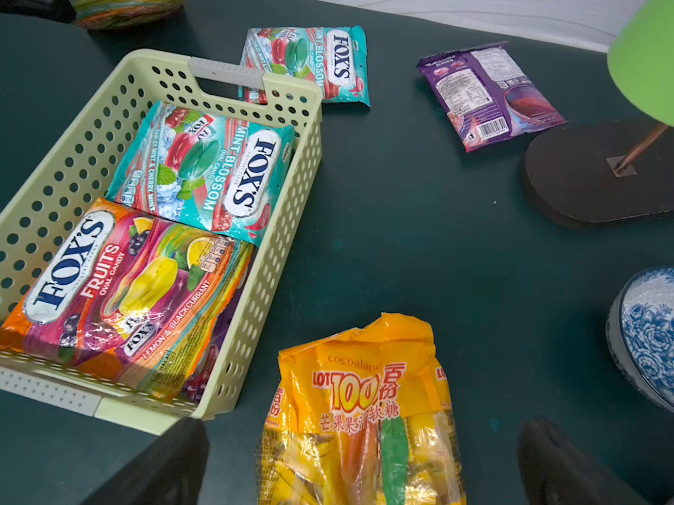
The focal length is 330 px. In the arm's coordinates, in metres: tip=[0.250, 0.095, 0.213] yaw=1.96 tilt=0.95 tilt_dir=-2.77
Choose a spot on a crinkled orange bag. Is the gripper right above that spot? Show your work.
Crinkled orange bag: at (358, 466)
Going straight down, the gripper lands at: (351, 439)
Error right in the picture: about 0.006 m
Error up in the picture: about -0.015 m
Picture right, in the arm's axes = (cos(yaw), sin(yaw)) = (cos(1.96), sin(1.96)) = (-0.379, 0.925)
Picture up, in the arm's axes = (-sin(yaw), cos(yaw)) = (-0.925, -0.379)
Move = error right * picture right + error up * picture up = 0.006 * (-0.379, 0.925) + (-0.015) * (-0.925, -0.379) = (0.012, 0.011) m
Target = tip + move = (0.250, 0.095) + (0.012, 0.011) = (0.262, 0.106) m
Distance to move = sqrt(0.012^2 + 0.011^2) = 0.016 m
Lined up (within 0.02 m)? 0.016 < 0.02, so yes
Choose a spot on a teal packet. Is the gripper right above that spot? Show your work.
Teal packet: at (202, 169)
Going straight down, the gripper lands at: (351, 439)
Error right in the picture: about -0.154 m
Error up in the picture: about 0.224 m
Picture right, in the arm's axes = (cos(yaw), sin(yaw)) = (cos(1.96), sin(1.96)) = (-0.379, 0.925)
Picture up, in the arm's axes = (-sin(yaw), cos(yaw)) = (-0.925, -0.379)
Move = error right * picture right + error up * picture up = -0.154 * (-0.379, 0.925) + 0.224 * (-0.925, -0.379) = (-0.149, -0.227) m
Target = tip + move = (0.250, 0.095) + (-0.149, -0.227) = (0.101, -0.132) m
Distance to move = sqrt((-0.149)^2 + (-0.227)^2) = 0.272 m
Lined up (within 0.02 m)? 0.272 >= 0.02, so no
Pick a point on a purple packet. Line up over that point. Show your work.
Purple packet: at (494, 104)
Going straight down, the gripper lands at: (351, 439)
Error right in the picture: about 0.176 m
Error up in the picture: about 0.352 m
Picture right, in the arm's axes = (cos(yaw), sin(yaw)) = (cos(1.96), sin(1.96)) = (-0.379, 0.925)
Picture up, in the arm's axes = (-sin(yaw), cos(yaw)) = (-0.925, -0.379)
Move = error right * picture right + error up * picture up = 0.176 * (-0.379, 0.925) + 0.352 * (-0.925, -0.379) = (-0.392, 0.029) m
Target = tip + move = (0.250, 0.095) + (-0.392, 0.029) = (-0.142, 0.124) m
Distance to move = sqrt((-0.392)^2 + 0.029^2) = 0.393 m
Lined up before moving (within 0.02 m)? 0.393 >= 0.02, so no
